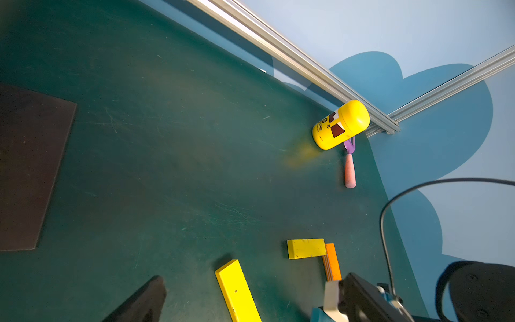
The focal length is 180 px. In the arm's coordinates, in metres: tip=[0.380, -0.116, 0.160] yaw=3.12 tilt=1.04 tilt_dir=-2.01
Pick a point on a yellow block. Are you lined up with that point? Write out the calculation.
Yellow block: at (231, 281)
Going straight down, the gripper lands at: (180, 266)
Offset right in the picture ≈ 0.059 m
Offset up in the picture ≈ -0.015 m
Picture right, in the arm's axes = (cos(yaw), sin(yaw)) = (cos(3.12), sin(3.12)) = (-1.000, 0.022)
Picture up, in the arm's axes = (-sin(yaw), cos(yaw)) = (-0.022, -1.000)
Move = offset right × picture right + offset up × picture up = 0.059 × (-1.000, 0.022) + (-0.015) × (-0.022, -1.000) = (-0.059, 0.016) m
New position = tip + move = (0.380, -0.116) + (-0.059, 0.016) = (0.321, -0.100) m
Distance to move = √((-0.059)² + 0.016²) = 0.061 m
Lined up (within 0.02 m)? 0.061 ≥ 0.02, so no
